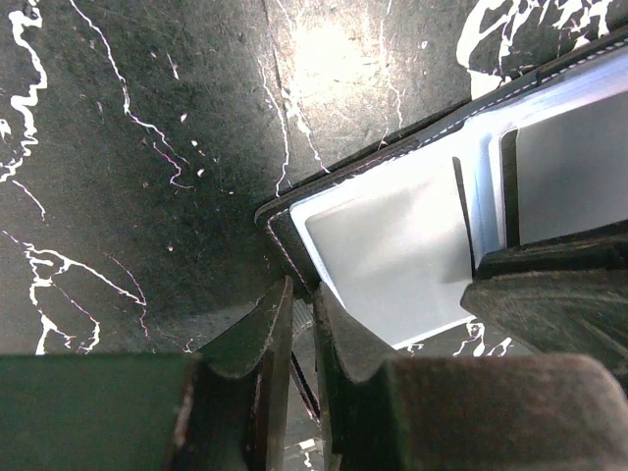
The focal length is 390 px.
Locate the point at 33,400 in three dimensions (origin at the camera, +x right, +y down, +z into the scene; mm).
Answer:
(-23, 13, 32)

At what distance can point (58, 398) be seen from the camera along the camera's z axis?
0.104 feet

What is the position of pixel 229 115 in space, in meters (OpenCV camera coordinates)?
(-0.021, -0.034, 0.105)

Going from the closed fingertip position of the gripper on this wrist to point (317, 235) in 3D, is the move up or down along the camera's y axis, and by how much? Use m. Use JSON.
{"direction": "up", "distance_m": 0.020}

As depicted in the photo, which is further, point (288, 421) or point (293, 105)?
point (288, 421)

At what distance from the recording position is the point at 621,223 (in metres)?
0.121

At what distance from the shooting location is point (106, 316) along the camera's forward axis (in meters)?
0.136

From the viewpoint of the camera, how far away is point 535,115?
0.410 ft

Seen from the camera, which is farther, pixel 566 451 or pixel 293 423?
pixel 293 423

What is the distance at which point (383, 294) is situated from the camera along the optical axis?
0.518ft

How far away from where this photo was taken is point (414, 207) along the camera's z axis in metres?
0.135

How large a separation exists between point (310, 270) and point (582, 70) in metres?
0.110

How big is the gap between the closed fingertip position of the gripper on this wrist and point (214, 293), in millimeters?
33

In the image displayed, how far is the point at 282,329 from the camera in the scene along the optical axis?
102 millimetres

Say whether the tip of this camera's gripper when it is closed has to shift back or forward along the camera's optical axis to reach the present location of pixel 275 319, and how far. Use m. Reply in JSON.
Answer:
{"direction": "back", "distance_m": 0.048}

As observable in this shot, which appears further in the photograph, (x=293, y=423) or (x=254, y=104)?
(x=293, y=423)

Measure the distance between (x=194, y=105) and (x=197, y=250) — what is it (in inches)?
1.90

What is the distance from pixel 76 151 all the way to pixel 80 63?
0.90 inches

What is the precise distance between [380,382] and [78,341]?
139 millimetres

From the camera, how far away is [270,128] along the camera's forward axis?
0.110m

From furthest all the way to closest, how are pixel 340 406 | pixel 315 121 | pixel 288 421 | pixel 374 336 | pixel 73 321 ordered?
1. pixel 288 421
2. pixel 73 321
3. pixel 315 121
4. pixel 374 336
5. pixel 340 406

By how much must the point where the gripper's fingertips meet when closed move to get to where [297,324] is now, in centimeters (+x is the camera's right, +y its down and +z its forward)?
(-0.2, 1.8, 1.4)

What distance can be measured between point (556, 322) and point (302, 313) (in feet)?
0.293

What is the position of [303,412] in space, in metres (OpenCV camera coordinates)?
(-0.002, 0.095, 0.209)

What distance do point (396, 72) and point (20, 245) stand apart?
121mm

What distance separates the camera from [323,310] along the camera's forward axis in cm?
10.9

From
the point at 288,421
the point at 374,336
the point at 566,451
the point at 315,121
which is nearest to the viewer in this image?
the point at 566,451
